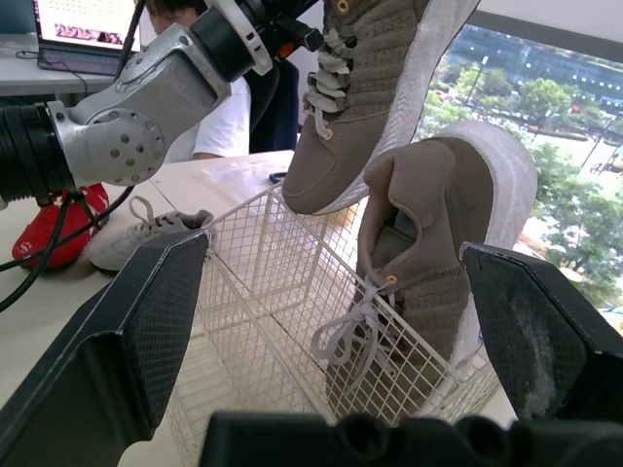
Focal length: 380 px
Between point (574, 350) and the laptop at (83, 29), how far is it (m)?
Roughly 1.304m.
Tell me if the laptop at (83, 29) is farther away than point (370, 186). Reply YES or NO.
YES.
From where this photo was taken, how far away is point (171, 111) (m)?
Roughly 0.260m.
